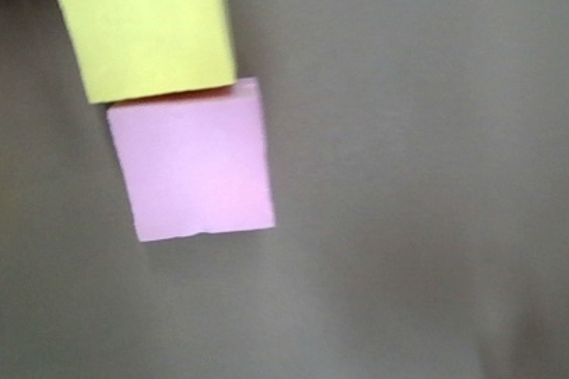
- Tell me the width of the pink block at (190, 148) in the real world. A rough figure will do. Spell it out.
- six centimetres
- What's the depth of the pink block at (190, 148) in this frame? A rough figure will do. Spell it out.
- twenty-three centimetres
